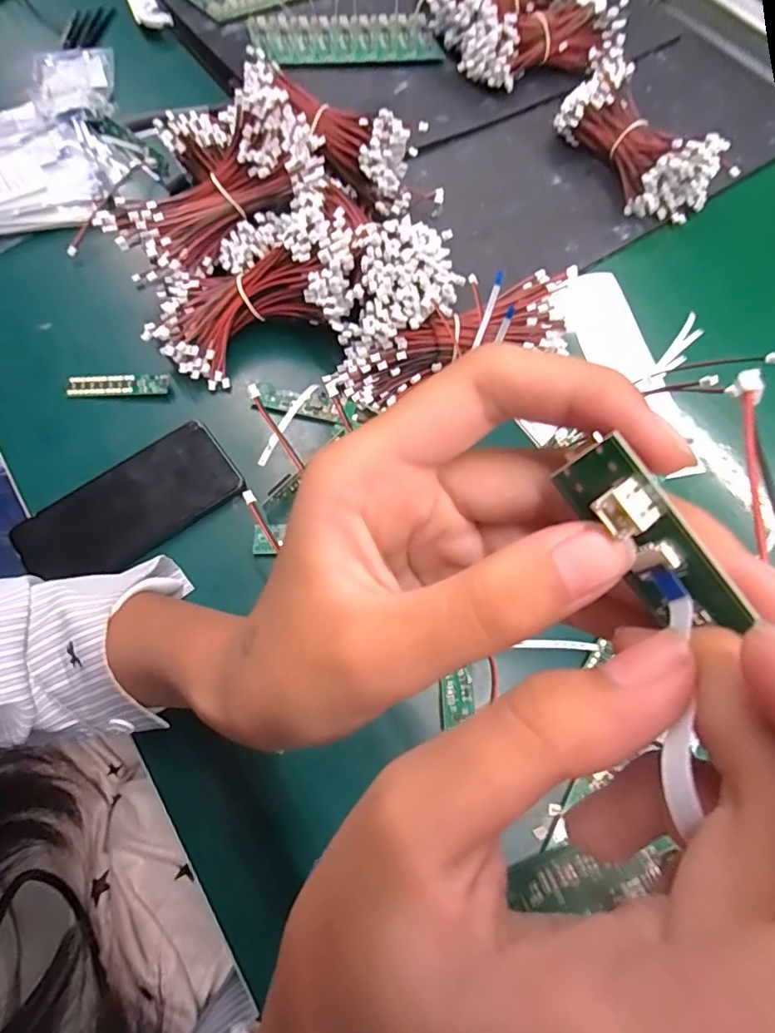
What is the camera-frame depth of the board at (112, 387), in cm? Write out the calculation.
Edge pixels: (65, 387), (171, 385)
Real size across the view ~ 8.4 cm
Apparent size = sqrt((171 - 65)**2 + (387 - 385)**2) = 106 px
Focal length ~ 520 px
Distance from the camera = focal length * real size / apparent size = 520 * 8.4 / 106 = 41.2 cm
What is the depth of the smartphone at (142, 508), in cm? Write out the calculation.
Edge pixels: (26, 572), (225, 453)
Real size across the view ~ 16.9 cm
Apparent size = sqrt((225 - 26)**2 + (572 - 453)**2) = 232 px
Distance from the camera = focal length * real size / apparent size = 520 * 16.9 / 232 = 37.9 cm
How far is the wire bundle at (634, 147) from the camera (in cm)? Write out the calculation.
Edge pixels: (556, 113), (708, 194)
Real size across the view ~ 16.3 cm
Apparent size = sqrt((708 - 556)**2 + (194 - 113)**2) = 172 px
Distance from the camera = focal length * real size / apparent size = 520 * 16.3 / 172 = 49.3 cm
